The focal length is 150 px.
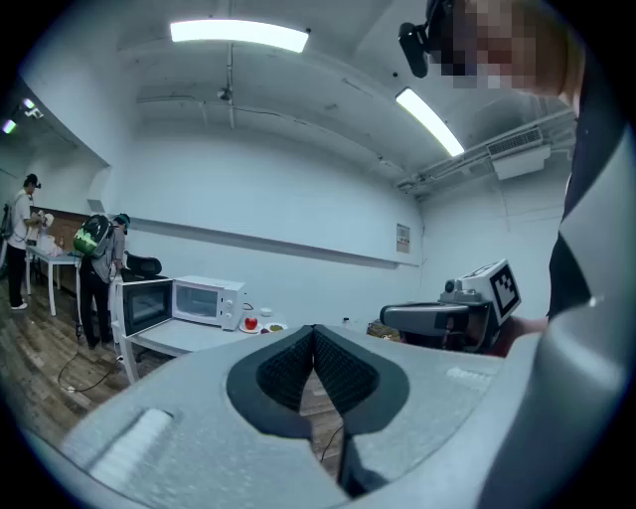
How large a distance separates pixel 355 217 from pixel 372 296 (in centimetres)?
141.6

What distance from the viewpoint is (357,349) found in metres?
0.063

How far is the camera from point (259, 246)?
1.939 m

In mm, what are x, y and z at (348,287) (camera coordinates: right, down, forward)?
(535, 584, 2355)

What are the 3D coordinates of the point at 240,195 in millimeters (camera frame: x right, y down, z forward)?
(-952, -725, 1750)

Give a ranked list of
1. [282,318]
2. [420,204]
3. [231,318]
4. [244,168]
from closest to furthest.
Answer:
[231,318] → [282,318] → [244,168] → [420,204]

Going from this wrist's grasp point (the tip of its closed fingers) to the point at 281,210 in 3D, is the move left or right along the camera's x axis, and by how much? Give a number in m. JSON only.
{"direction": "left", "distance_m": 0.450}

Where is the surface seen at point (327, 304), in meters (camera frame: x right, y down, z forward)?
(0.188, 0.814, 2.222)

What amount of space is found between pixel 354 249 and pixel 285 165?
160.8cm

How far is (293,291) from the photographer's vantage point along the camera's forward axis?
2.060 m

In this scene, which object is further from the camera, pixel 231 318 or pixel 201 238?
pixel 201 238

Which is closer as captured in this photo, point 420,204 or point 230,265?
point 230,265

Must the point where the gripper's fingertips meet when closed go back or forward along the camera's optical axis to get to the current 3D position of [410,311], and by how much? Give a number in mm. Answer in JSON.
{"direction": "forward", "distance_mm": 35}

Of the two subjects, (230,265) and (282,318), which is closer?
(282,318)

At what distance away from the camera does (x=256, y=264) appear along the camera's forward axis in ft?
6.280

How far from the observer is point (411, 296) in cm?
289.1

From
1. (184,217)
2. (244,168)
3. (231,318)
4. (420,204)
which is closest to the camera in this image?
(231,318)

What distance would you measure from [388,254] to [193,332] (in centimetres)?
275.7

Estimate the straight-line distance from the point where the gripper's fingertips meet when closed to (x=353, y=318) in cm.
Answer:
258.6

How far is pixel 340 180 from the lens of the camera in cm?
226.0

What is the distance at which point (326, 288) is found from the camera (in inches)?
87.64

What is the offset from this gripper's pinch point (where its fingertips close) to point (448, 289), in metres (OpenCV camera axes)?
(0.191, 0.004, 0.067)

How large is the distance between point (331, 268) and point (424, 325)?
2.146m

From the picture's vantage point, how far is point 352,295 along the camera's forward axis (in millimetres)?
2375

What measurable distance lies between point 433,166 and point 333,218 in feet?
6.375

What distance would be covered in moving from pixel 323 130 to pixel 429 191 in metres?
2.540

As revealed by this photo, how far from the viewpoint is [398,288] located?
2748 millimetres
